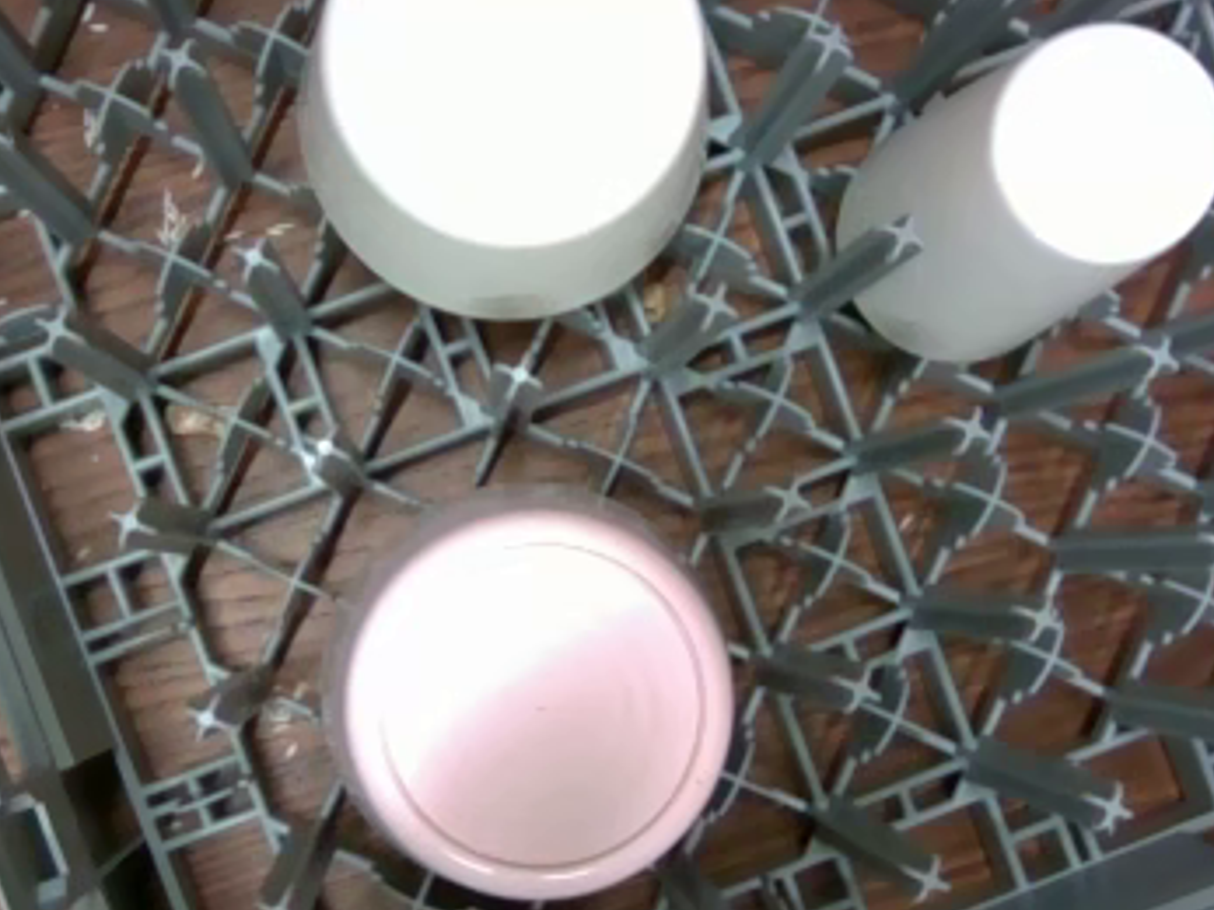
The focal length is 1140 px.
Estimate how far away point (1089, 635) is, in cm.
37.7
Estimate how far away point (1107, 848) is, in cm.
37.6
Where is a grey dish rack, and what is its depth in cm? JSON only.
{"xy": [1149, 589], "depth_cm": 37.0}
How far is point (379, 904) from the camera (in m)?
0.377
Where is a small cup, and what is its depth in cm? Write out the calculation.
Location: (502, 110)
Edges: (302, 138), (701, 138)
Span in the image = 701 − 302 = 399 px
Actual span ≈ 10.3 cm
Distance = focal length × actual span / span in the image = 1140 × 10.3 / 399 = 29.4 cm
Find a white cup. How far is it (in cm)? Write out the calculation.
Location: (1047, 173)
Edges: (967, 89), (1097, 292)
Span in the image = √((1097 − 967)² + (292 − 89)²) = 241 px
Actual span ≈ 5.9 cm
Distance = focal length × actual span / span in the image = 1140 × 5.9 / 241 = 27.9 cm
